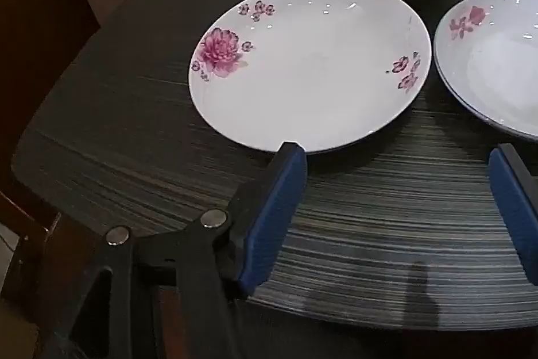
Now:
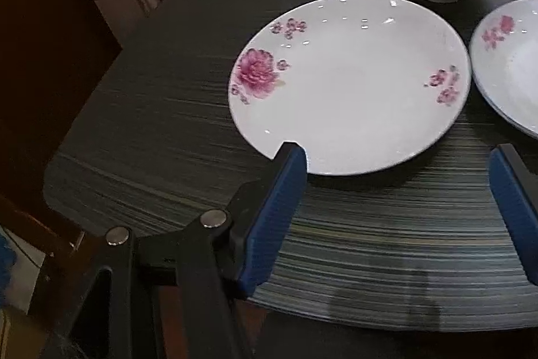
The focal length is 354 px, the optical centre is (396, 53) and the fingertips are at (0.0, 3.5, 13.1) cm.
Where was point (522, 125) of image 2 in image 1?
[487, 116]
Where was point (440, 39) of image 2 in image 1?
[405, 27]
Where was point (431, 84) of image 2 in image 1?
[393, 71]
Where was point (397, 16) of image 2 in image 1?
[362, 2]
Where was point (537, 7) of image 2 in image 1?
out of view
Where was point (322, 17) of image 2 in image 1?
[287, 1]
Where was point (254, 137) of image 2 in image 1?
[210, 115]
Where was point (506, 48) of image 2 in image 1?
[474, 39]
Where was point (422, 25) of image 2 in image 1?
[388, 12]
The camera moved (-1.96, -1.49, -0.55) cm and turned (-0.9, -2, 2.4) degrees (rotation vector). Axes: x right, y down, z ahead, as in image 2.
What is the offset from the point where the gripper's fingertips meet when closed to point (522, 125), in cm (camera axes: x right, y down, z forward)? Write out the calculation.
Match in image 1: (487, 116)
Lens distortion: too large to triangulate
Estimated depth ≈ 21.4 cm
Right of the camera ≈ 8.1 cm
Down from the camera ≈ 4.6 cm
Offset = (right, down, depth) − fingertips = (8.1, 4.6, 21.4) − (0.0, 3.5, 13.1) = (8.1, 1.1, 8.3) cm
Would the fingertips close on that exact spot? no
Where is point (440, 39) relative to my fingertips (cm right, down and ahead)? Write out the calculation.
Match in image 1: (405, 27)
Lens distortion: small
Corrected for the turn = (405, 27) rotated by (0.9, 2, -2.4) degrees = (416, 21)
Disparity in x = 416 − 440 = -24 px
Pixels from centre = 416 − 396 = 20 px
Depth = (focal length × move right − pixels from centre × move ahead) / disparity = (354 × (-1.96) − 20 × (-0.55)) / (-24) = (-693.84 − (-11)) / (-24) = -682.84 / (-24) = 28.5 cm
Right of the camera = (x − centre x) × depth / focal length = (440 − 396) × 28.5 / 354 = 3.5 cm
Down from the camera = (y − centre y) × depth / focal length = (39 − 53) × 28.5 / 354 = -1.1 cm
Offset = (right, down, depth) − fingertips = (3.5, -1.1, 28.5) − (0.0, 3.5, 13.1) = (3.5, -4.6, 15.4) cm
Would the fingertips close on that exact spot? no
